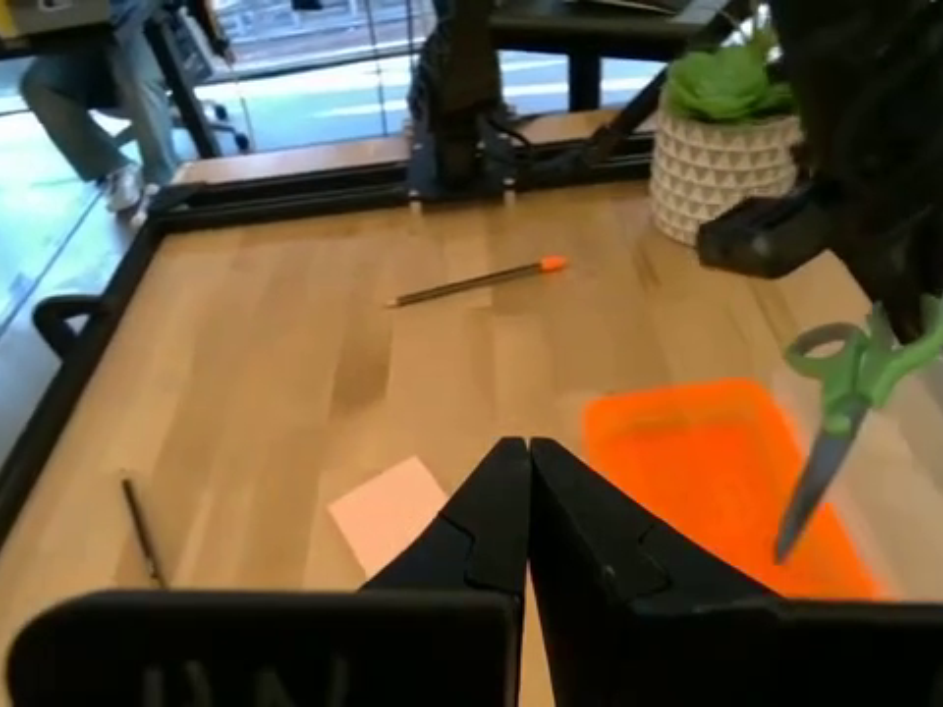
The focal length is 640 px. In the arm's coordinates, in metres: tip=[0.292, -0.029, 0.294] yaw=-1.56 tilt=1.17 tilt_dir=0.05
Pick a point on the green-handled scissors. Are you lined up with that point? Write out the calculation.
Green-handled scissors: at (857, 370)
Going straight down, the gripper lands: below the picture
Error right in the picture ≈ 0.160 m
Error up in the picture ≈ 0.146 m
Picture right, in the arm's axes = (cos(yaw), sin(yaw)) = (cos(-1.56), sin(-1.56)) = (0.011, -1.000)
Picture up, in the arm's axes = (-sin(yaw), cos(yaw)) = (1.000, 0.011)
Move = error right * picture right + error up * picture up = 0.160 * (0.011, -1.000) + 0.146 * (1.000, 0.011) = (0.148, -0.158) m
Goal = tip + move = (0.292, -0.029) + (0.148, -0.158) = (0.440, -0.187) m
Distance to move = sqrt(0.148^2 + (-0.158)^2) = 0.216 m
Lined up (within 0.02 m)? 0.216 >= 0.02, so no
